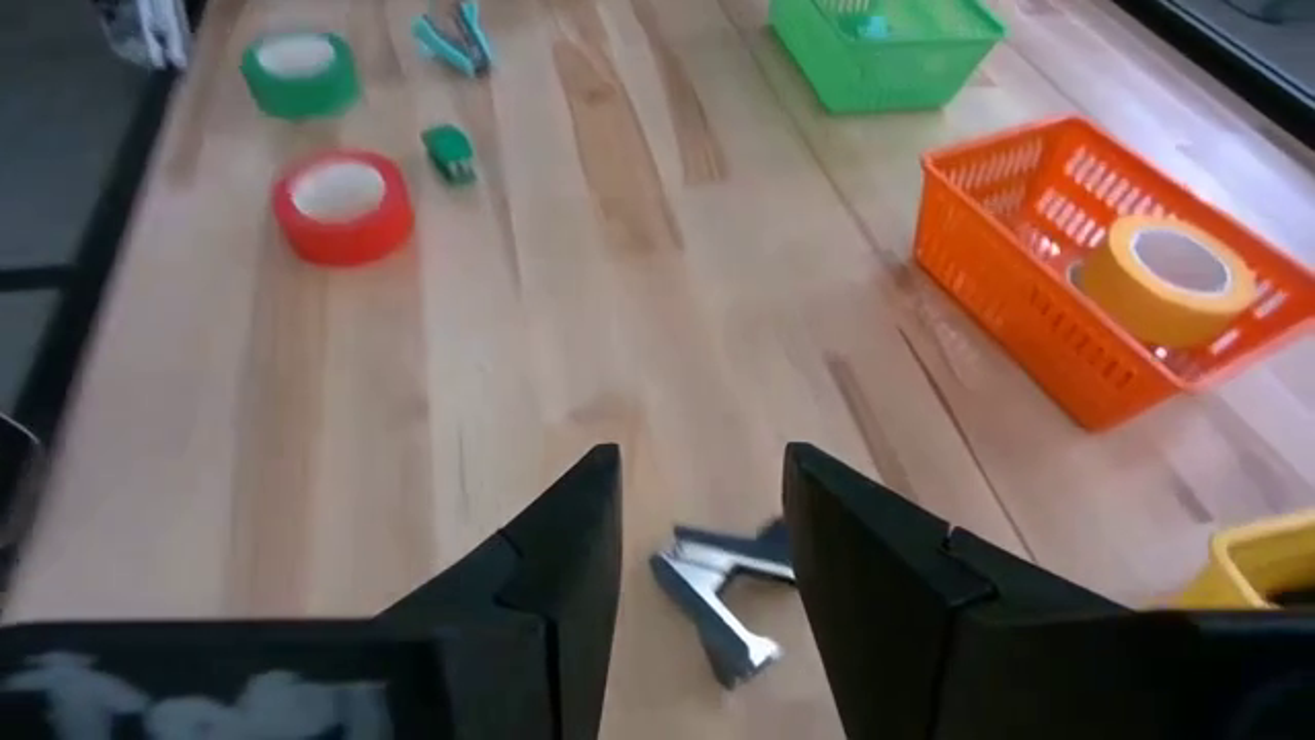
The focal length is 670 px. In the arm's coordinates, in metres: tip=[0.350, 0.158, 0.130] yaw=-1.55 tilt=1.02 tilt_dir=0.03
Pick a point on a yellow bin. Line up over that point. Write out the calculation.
Yellow bin: pixel (1262, 553)
Going straight down, the gripper lands at: (683, 690)
Gap right in the picture ≈ 0.186 m
Gap up in the picture ≈ 0.034 m
Picture right, in the arm's axes = (cos(yaw), sin(yaw)) = (cos(-1.55), sin(-1.55)) = (0.021, -1.000)
Picture up, in the arm's axes = (-sin(yaw), cos(yaw)) = (1.000, 0.021)
Move = gap right × picture right + gap up × picture up = 0.186 × (0.021, -1.000) + 0.034 × (1.000, 0.021) = (0.038, -0.185) m
Target = tip + move = (0.350, 0.158) + (0.038, -0.185) = (0.388, -0.027) m
Distance to move = √(0.038² + (-0.185)²) = 0.189 m
Already lined up (within 0.02 m)? 0.189 ≥ 0.02, so no
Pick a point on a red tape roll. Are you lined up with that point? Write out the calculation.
Red tape roll: pixel (344, 214)
Going straight down, the gripper lands at: (683, 690)
Gap right in the picture ≈ -0.158 m
Gap up in the picture ≈ 0.201 m
Picture right, in the arm's axes = (cos(yaw), sin(yaw)) = (cos(-1.55), sin(-1.55)) = (0.021, -1.000)
Picture up, in the arm's axes = (-sin(yaw), cos(yaw)) = (1.000, 0.021)
Move = gap right × picture right + gap up × picture up = -0.158 × (0.021, -1.000) + 0.201 × (1.000, 0.021) = (0.198, 0.162) m
Target = tip + move = (0.350, 0.158) + (0.198, 0.162) = (0.548, 0.320) m
Distance to move = √(0.198² + 0.162²) = 0.256 m
Lined up (within 0.02 m)? 0.256 ≥ 0.02, so no
